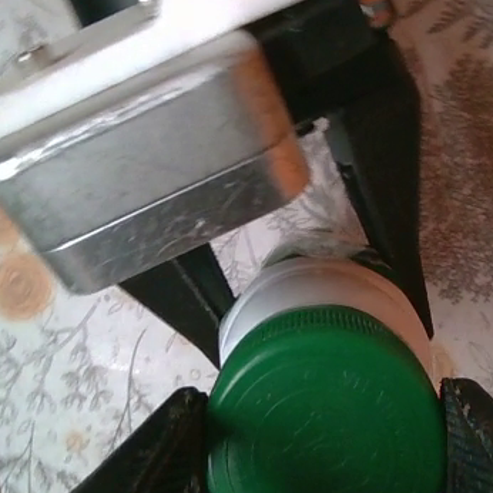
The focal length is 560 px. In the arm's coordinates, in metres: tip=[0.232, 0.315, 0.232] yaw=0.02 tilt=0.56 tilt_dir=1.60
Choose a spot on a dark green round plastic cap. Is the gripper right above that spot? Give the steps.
Dark green round plastic cap: pixel (327, 449)
Going straight down, the gripper lands at: (321, 411)
Offset right in the picture ≈ 0.001 m
Offset up in the picture ≈ -0.005 m
Picture right, in the arm's axes = (cos(yaw), sin(yaw)) = (cos(0.02), sin(0.02)) = (1.000, 0.020)
Picture up, in the arm's axes = (-sin(yaw), cos(yaw)) = (-0.020, 1.000)
Move = offset right * picture right + offset up * picture up = 0.001 * (1.000, 0.020) + (-0.005) * (-0.020, 1.000) = (0.001, -0.005) m
Target = tip + move = (0.232, 0.315) + (0.001, -0.005) = (0.233, 0.310) m
Length of the move = sqrt(0.001^2 + (-0.005)^2) = 0.005 m
Lined up (within 0.02 m)? 0.005 < 0.02, so yes
